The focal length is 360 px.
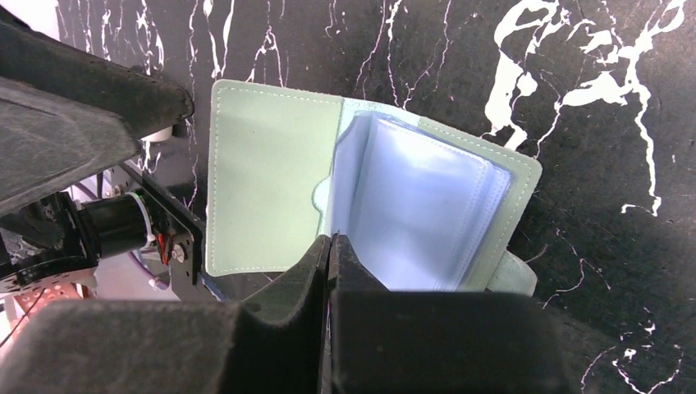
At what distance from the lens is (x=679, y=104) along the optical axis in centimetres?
11.2

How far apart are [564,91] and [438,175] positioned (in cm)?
5.8

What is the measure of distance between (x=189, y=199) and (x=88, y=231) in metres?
0.099

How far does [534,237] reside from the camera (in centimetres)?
15.0

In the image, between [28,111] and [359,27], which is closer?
[28,111]

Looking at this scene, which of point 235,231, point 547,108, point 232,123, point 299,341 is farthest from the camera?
point 235,231

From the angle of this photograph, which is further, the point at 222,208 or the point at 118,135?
the point at 222,208

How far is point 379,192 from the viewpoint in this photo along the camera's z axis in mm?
184

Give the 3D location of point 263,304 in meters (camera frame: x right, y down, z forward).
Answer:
(-0.018, 0.022, 0.075)

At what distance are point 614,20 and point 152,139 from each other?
34.7 centimetres

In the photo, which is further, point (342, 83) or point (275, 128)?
point (342, 83)

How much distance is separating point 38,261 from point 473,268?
13.42 inches

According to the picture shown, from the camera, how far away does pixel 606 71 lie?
122 mm

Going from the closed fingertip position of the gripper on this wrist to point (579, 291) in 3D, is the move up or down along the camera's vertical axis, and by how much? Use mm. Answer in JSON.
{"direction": "down", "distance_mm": 19}

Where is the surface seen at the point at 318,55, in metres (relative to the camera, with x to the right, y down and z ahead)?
(-0.017, -0.082, 0.201)

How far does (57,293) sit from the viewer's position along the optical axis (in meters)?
0.647

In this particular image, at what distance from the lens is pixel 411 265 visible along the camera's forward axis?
0.181 metres

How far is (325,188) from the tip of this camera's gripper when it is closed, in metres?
0.049

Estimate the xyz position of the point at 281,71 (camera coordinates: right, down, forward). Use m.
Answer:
(-0.042, -0.080, 0.222)

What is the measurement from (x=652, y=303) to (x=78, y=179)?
0.654 feet

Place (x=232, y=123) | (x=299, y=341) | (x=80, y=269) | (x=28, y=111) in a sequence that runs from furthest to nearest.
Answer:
(x=80, y=269) > (x=232, y=123) > (x=28, y=111) > (x=299, y=341)

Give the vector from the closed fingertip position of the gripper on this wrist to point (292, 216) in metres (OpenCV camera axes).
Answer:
(-0.022, -0.009, 0.043)

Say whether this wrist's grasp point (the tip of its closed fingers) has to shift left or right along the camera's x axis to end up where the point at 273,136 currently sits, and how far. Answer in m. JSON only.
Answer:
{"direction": "left", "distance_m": 0.028}

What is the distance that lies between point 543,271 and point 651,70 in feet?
0.270

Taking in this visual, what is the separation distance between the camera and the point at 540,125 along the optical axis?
0.139 metres

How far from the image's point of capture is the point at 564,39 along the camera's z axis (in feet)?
0.418

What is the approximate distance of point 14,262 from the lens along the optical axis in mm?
284
